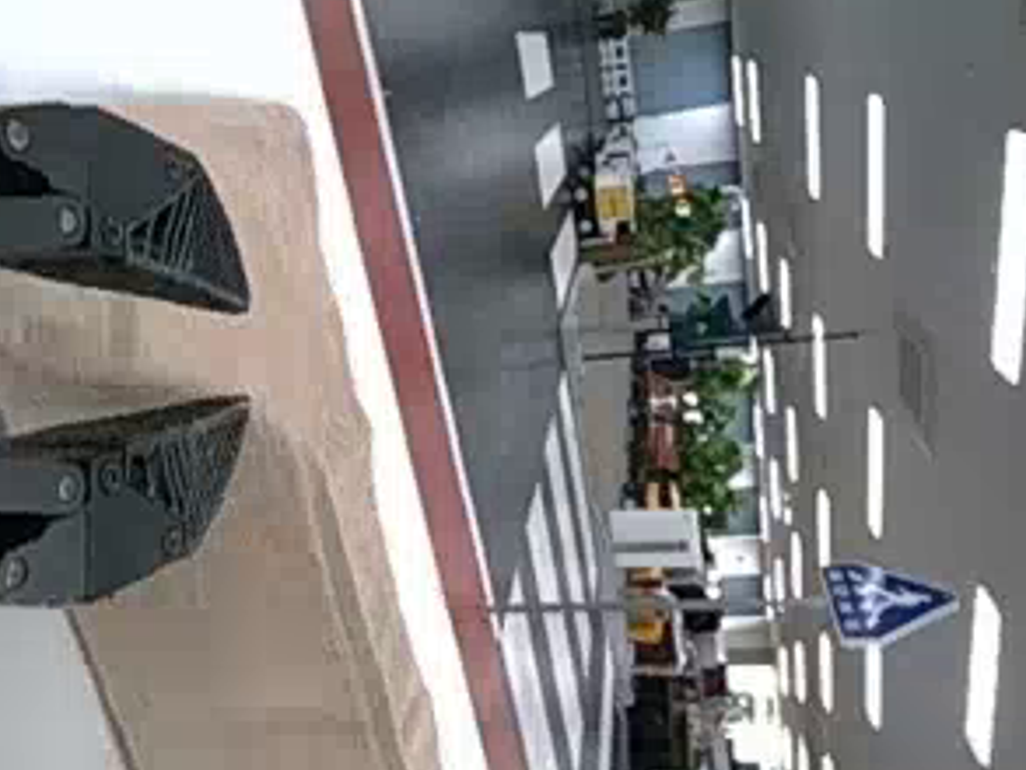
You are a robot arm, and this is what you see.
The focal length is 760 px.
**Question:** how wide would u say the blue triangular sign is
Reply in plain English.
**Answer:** Measured across, the blue triangular sign comes to 1.6 ft.

